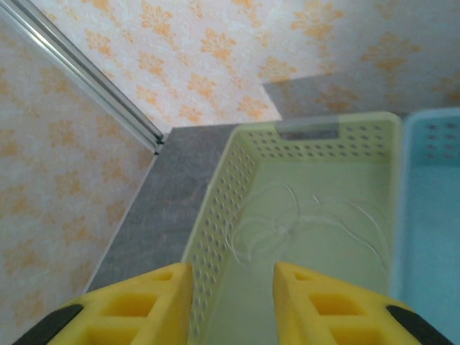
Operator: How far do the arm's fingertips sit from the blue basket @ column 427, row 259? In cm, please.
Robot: 27.2 cm.
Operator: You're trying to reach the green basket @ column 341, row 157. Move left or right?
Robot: Right.
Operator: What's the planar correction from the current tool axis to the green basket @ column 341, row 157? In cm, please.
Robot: 14.3 cm right, 7.6 cm down.
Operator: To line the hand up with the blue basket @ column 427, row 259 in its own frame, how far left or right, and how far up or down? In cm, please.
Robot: 19.3 cm right, 12.8 cm down.
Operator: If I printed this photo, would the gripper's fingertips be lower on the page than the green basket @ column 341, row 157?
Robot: Yes.
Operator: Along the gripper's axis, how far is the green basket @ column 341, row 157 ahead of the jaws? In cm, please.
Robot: 27.4 cm.
